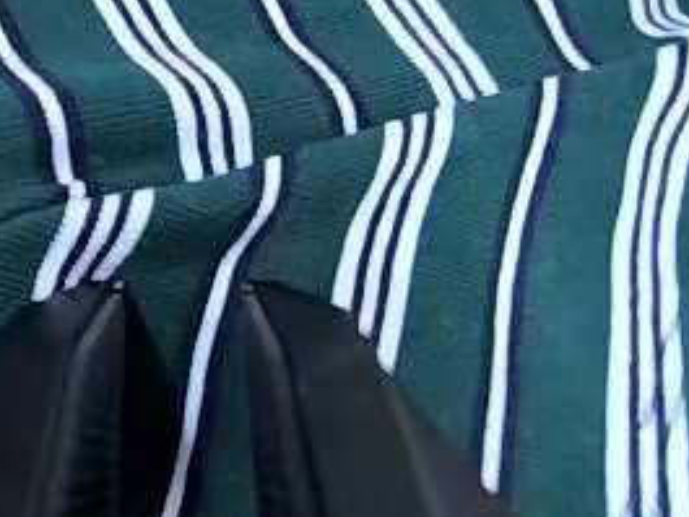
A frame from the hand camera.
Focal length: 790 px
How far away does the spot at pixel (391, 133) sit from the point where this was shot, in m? About 0.120 m from the camera.
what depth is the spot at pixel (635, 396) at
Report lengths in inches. Roughly 4.6 in.
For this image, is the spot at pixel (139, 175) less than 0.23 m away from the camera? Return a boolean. True
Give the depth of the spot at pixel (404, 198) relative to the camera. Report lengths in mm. That's 116 mm.
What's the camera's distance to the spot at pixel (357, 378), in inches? The spot at pixel (357, 378) sits about 3.0 in away.
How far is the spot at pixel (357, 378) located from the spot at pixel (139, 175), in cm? My estimate is 4.8 cm.
